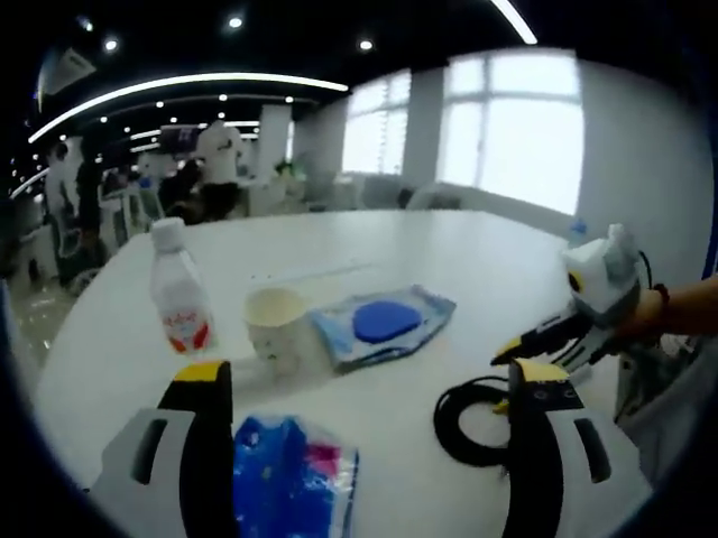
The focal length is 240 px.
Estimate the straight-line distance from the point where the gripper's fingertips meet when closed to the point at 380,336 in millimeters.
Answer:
181

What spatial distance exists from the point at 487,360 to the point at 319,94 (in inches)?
233.89

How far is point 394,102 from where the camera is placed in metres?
3.062

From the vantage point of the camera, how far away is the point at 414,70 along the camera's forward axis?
2.564 m

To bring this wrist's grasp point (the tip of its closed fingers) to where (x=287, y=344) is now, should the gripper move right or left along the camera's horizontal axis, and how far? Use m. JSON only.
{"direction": "left", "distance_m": 0.077}

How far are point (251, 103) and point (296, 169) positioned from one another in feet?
10.433

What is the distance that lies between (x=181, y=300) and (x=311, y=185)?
9.959ft

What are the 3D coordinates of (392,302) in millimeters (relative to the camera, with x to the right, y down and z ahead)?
(37, 63, 376)

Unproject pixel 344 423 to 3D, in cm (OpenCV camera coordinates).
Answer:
(-2.2, 15.0, 18.5)

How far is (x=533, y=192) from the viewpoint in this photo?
1.805 meters

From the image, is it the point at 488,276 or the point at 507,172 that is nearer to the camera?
the point at 488,276

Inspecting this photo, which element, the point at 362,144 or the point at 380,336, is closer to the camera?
the point at 380,336

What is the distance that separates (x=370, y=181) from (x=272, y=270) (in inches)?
84.99

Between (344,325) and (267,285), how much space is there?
0.187 m

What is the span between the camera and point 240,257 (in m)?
0.517

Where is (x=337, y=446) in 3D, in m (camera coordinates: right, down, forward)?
(-0.027, 0.158, 0.159)

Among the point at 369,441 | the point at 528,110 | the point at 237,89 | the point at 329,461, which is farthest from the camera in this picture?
the point at 237,89

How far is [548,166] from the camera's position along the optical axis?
1614 millimetres

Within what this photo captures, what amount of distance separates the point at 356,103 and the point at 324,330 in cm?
466.3

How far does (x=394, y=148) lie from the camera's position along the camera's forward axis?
324.3cm

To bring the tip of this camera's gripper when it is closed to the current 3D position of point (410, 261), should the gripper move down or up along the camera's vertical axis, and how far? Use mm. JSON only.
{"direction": "up", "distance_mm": 52}

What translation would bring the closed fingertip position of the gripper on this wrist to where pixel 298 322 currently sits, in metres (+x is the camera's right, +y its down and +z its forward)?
(-0.064, 0.007, 0.092)

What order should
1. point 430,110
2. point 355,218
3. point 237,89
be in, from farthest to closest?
point 237,89
point 430,110
point 355,218

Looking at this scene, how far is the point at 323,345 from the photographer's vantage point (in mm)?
286

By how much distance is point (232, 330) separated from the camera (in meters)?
0.284

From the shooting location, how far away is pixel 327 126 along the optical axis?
468.6cm

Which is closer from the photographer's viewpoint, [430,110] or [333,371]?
[333,371]
